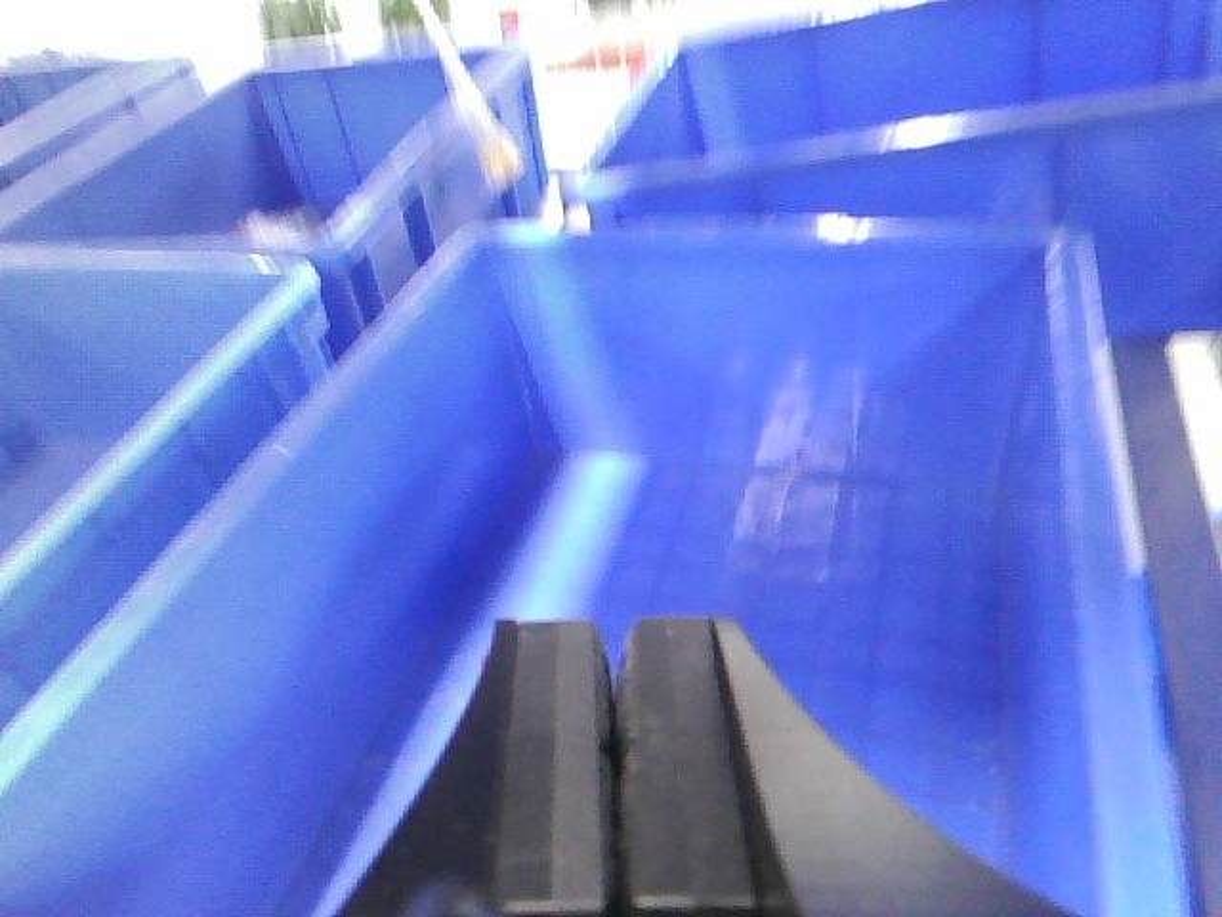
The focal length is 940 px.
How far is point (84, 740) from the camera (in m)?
0.329
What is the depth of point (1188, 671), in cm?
44.8
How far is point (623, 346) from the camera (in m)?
0.605
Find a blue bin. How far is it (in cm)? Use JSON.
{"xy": [842, 447], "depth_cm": 59.8}
